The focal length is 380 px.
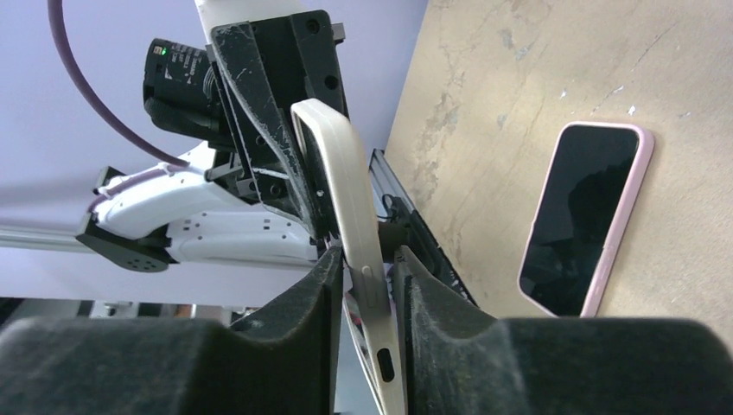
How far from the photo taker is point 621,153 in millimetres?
251

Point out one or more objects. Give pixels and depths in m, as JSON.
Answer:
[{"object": "case", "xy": [346, 185], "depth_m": 0.116}]

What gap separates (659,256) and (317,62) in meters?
0.24

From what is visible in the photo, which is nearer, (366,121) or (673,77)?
(673,77)

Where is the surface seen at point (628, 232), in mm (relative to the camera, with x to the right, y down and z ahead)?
(173, 12, 253)

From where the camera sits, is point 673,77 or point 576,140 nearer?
point 673,77

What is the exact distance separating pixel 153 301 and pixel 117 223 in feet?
2.58

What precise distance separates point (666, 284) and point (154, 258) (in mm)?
517

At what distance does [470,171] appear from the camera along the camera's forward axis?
0.45 m

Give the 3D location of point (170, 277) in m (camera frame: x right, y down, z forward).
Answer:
(-0.566, 0.179, 1.040)

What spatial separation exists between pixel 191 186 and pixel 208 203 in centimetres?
3.0

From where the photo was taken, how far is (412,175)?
2.023 ft

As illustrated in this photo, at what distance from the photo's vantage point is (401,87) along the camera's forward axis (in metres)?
0.74

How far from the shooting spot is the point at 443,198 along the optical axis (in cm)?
50.8

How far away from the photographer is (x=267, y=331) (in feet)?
0.22

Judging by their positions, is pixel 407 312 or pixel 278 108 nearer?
pixel 407 312

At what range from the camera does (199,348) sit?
34 mm

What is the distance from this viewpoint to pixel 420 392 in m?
0.08
